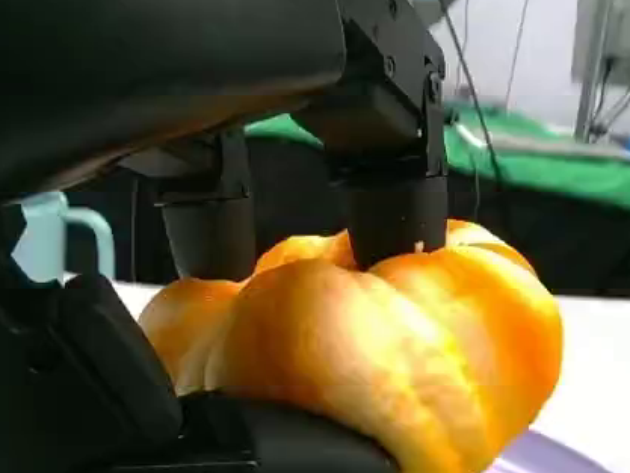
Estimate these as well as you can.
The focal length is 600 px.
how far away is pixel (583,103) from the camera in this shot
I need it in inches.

56.3

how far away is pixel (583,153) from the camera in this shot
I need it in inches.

34.5

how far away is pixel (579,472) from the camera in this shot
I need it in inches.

10.5

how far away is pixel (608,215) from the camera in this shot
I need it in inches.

33.8

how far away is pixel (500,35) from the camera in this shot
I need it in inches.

67.8

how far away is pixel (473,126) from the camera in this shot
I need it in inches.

37.6

